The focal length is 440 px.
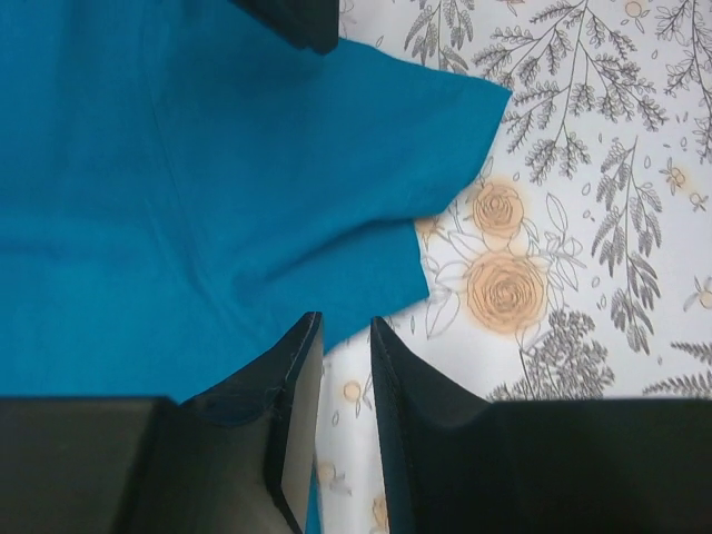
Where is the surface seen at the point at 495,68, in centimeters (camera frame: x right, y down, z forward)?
(7.8, -10.6, 22.7)

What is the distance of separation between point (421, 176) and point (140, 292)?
0.14 meters

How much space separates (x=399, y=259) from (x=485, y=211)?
2.03 inches

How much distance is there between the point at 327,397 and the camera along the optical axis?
204mm

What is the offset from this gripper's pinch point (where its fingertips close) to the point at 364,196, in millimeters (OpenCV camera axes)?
(9, -53, 54)

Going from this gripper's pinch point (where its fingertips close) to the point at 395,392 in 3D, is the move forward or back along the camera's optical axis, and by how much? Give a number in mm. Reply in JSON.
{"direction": "back", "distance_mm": 67}

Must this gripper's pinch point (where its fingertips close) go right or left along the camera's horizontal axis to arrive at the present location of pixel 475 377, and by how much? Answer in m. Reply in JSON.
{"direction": "right", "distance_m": 0.063}

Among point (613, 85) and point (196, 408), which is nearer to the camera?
point (196, 408)

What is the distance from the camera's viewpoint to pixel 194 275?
20.0cm

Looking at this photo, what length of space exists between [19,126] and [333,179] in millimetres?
155

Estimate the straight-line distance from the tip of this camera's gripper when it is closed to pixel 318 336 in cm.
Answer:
1.9

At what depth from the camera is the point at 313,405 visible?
117 millimetres

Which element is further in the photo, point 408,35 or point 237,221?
point 408,35

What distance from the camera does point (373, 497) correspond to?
7.85 inches

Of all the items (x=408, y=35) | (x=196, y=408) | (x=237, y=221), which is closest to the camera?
(x=196, y=408)

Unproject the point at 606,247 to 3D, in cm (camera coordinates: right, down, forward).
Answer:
(13.1, -1.2, 21.8)

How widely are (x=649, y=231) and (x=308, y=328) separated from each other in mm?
193

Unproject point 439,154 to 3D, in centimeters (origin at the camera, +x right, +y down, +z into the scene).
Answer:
(4.5, -5.7, 21.2)

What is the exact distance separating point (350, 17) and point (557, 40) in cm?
11.1

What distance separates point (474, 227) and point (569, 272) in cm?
5.2

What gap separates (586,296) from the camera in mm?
215

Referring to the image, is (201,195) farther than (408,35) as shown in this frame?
No

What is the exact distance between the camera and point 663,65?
0.760 feet

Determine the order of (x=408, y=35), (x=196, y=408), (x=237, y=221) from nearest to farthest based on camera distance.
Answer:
(x=196, y=408) → (x=237, y=221) → (x=408, y=35)

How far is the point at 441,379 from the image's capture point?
0.09 metres

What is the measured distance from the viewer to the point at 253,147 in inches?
8.39

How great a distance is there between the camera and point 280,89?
0.22 m
